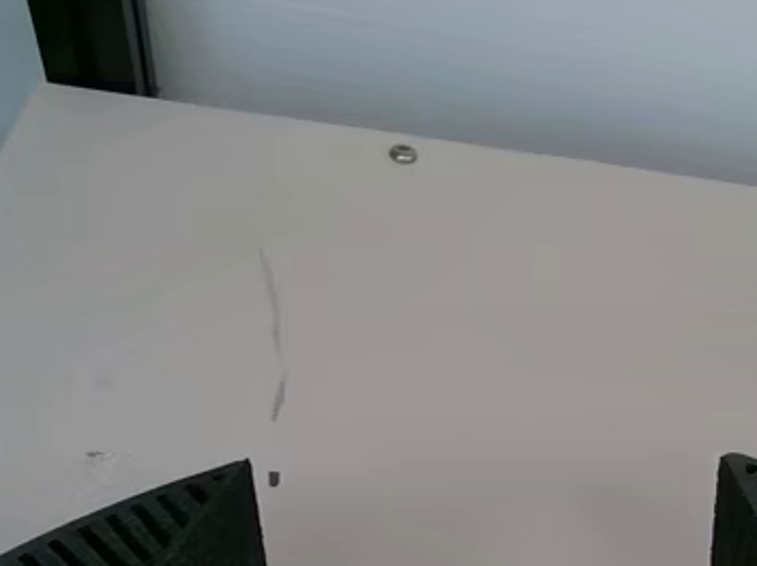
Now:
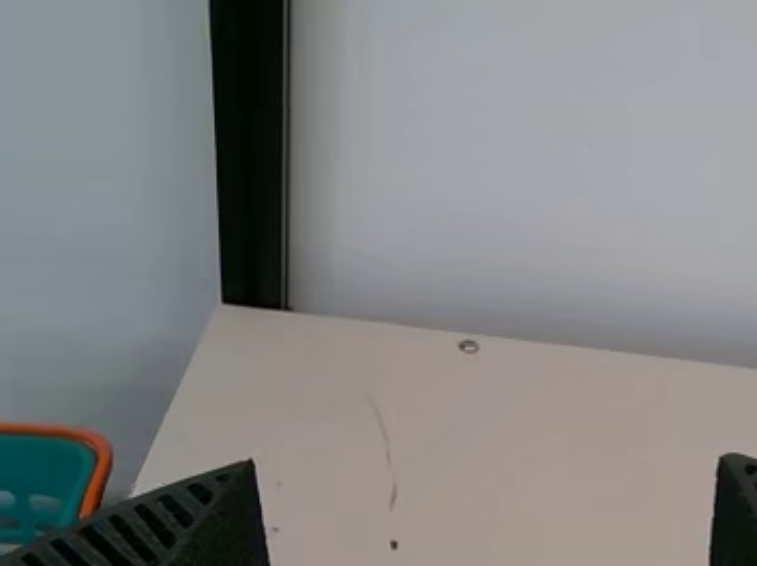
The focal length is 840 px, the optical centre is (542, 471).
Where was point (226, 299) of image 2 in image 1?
[51, 74]
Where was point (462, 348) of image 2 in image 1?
[393, 157]
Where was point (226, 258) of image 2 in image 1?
[39, 7]
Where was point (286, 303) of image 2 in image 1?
[142, 80]
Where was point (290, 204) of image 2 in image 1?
out of view
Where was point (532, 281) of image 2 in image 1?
[494, 57]
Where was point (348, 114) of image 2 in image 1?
out of view
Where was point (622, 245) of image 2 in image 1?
[622, 5]
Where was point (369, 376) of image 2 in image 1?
[257, 199]
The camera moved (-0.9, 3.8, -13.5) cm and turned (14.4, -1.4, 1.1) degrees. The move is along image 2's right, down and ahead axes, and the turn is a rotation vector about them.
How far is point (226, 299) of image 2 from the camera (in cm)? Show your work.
Same point in image 1: (51, 74)
Lens distortion: too large to triangulate
Depth by eye ≈ 56.2 cm
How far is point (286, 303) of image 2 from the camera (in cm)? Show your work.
Same point in image 1: (142, 80)
Lens distortion: small
Without the rotation = (142, 80) rotated by (-14.4, 1.4, -1.1) degrees = (191, 324)
Disparity in x = 191 − 286 = -95 px
Pixels from centre = 191 − 542 = -351 px
Depth = (focal length × move right − pixels from centre × move ahead) / disparity = (840 × (-0.9) − (-351) × (-13.5)) / (-95) = (-756 − 4738.5) / (-95) = -5494.5 / (-95) = 57.8 cm
